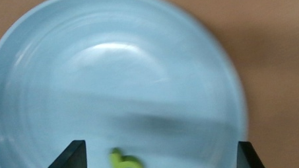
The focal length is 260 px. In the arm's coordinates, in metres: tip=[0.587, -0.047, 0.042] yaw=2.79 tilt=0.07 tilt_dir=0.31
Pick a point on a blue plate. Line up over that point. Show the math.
Blue plate: at (43, 69)
Spot straight below the gripper: (168, 127)
Offset right in the picture ~ -0.099 m
Offset up in the picture ~ 0.049 m
Picture right, in the arm's axes = (cos(yaw), sin(yaw)) = (cos(2.79), sin(2.79)) = (-0.939, 0.344)
Picture up, in the arm's axes = (-sin(yaw), cos(yaw)) = (-0.344, -0.939)
Move = offset right * picture right + offset up * picture up = -0.099 * (-0.939, 0.344) + 0.049 * (-0.344, -0.939) = (0.076, -0.080) m
Target = tip + move = (0.587, -0.047) + (0.076, -0.080) = (0.663, -0.127) m
Distance to move = sqrt(0.076**2 + (-0.080)**2) = 0.110 m
Lined up to begin with (within 0.02 m)? 0.110 >= 0.02, so no
